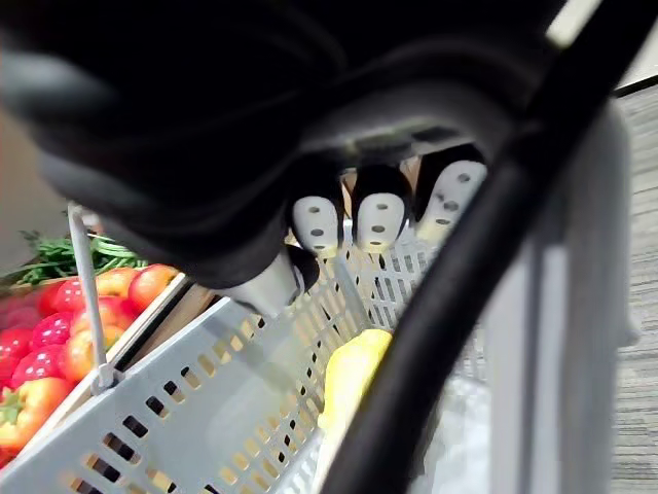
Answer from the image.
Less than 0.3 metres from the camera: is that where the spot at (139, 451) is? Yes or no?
Yes
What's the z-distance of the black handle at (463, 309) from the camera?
0.049 metres
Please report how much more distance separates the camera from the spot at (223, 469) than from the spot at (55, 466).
0.068 metres
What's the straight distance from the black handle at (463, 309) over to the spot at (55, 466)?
0.236 metres
